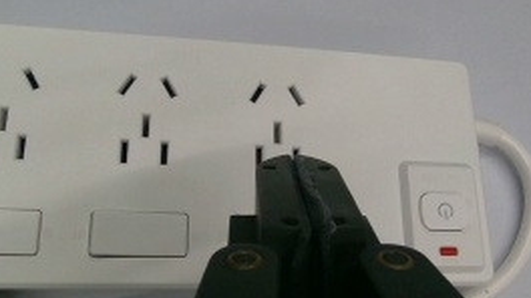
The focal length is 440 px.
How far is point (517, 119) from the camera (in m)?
0.20
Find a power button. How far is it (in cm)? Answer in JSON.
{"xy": [445, 212], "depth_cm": 15.1}
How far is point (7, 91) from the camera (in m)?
0.14
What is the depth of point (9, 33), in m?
0.14
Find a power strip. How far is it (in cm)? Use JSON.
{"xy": [51, 152], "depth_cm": 13.6}
